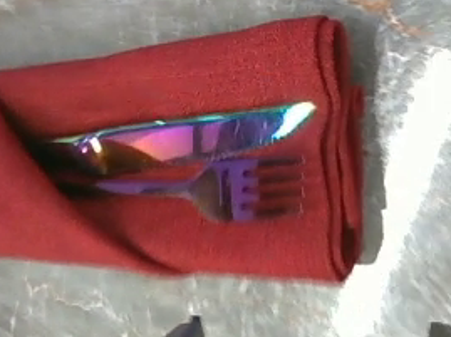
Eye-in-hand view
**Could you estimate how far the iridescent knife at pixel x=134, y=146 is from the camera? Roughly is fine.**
approx. 26 cm

